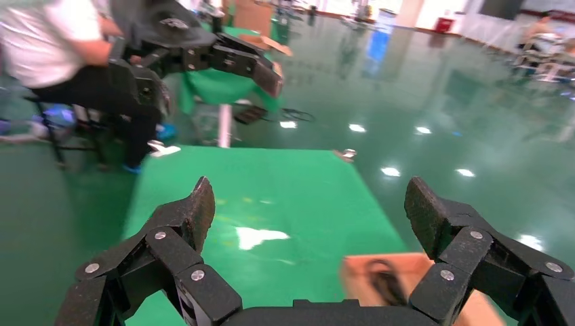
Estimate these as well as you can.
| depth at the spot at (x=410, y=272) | 608 millimetres. |
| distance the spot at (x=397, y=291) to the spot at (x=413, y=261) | 80 millimetres. |
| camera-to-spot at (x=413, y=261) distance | 608 millimetres. |
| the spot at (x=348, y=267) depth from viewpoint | 588 millimetres. |
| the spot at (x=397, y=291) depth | 563 millimetres. |
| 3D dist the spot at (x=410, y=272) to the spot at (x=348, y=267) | 136 millimetres. |
